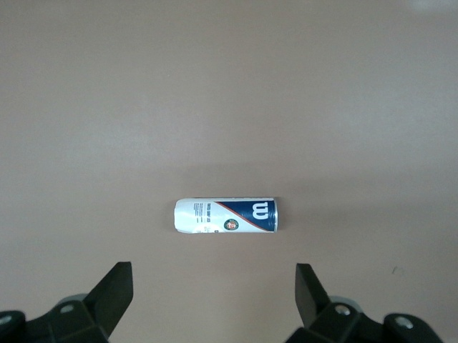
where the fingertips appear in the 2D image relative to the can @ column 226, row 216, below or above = below
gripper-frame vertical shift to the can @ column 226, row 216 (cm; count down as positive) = 5.6
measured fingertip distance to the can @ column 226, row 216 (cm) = 39.6
